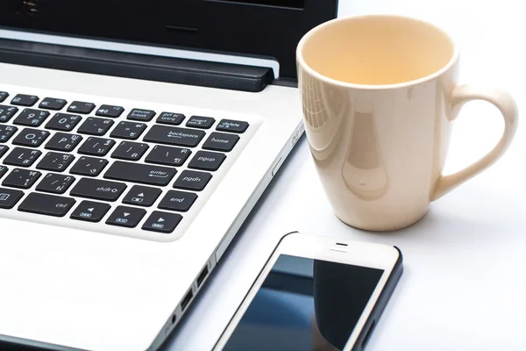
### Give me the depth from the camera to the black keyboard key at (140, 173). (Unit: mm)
approx. 671 mm

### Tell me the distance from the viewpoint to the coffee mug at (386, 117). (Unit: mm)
approx. 591 mm

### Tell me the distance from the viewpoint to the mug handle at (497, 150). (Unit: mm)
approx. 613 mm

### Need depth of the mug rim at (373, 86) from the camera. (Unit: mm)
approx. 585 mm

